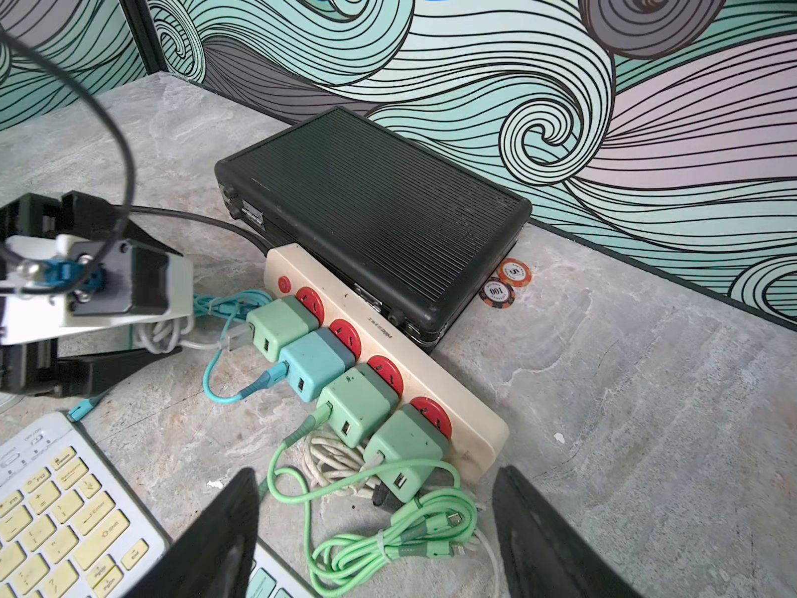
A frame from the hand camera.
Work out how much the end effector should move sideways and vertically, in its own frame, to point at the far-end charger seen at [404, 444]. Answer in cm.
Right by 2.2 cm / down by 9.2 cm.
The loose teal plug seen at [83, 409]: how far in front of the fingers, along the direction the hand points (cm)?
13.0 cm.
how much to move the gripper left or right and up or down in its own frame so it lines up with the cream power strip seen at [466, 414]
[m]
Right by 0.068 m / down by 0.090 m.
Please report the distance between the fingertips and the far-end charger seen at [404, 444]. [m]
0.134 m.
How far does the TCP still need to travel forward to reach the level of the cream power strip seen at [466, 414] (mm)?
118 mm.
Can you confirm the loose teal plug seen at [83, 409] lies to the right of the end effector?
No.
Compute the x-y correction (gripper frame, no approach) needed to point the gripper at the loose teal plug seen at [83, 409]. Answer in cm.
Left by 22.3 cm / down by 10.1 cm.
